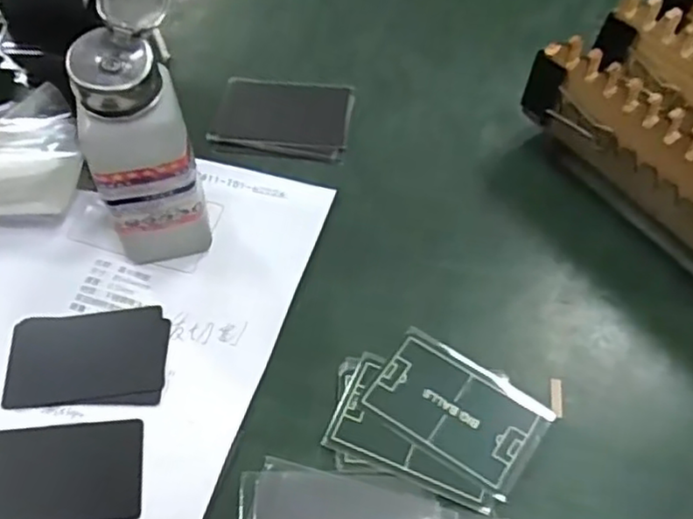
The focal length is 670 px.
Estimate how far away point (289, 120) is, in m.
0.459
